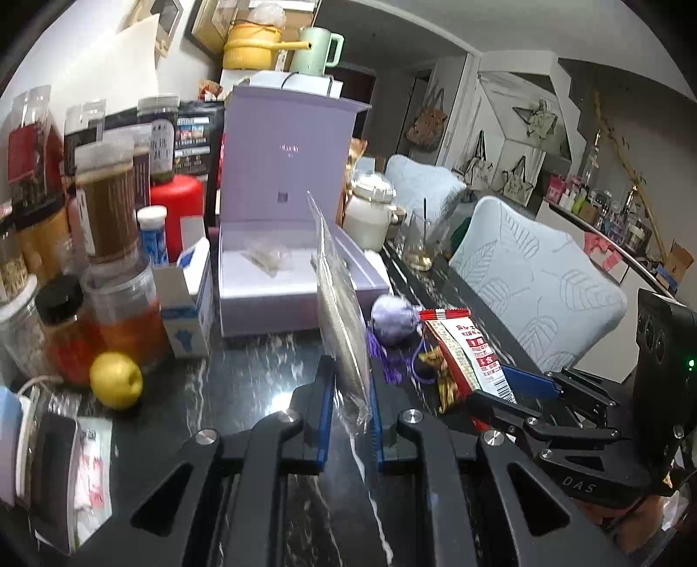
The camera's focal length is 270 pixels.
<question>What depth would a depth sensor at the camera report for pixel (x=388, y=425) (cm)? A rough figure will do.</question>
<answer>8cm.</answer>
<question>Pixel (x=292, y=153) and pixel (x=302, y=352): which one is nearer to the camera?</question>
<answer>Pixel (x=302, y=352).</answer>
<question>Distance of pixel (x=123, y=336) from the lens (cm)? A rough figure will do.</question>
<answer>19cm.</answer>
<question>Farther one, pixel (x=321, y=203) or pixel (x=461, y=115)?</question>
<answer>Pixel (x=461, y=115).</answer>
<question>What's the distance from my viewpoint to pixel (x=454, y=98) (cm)? A rough figure will do.</question>
<answer>161cm.</answer>
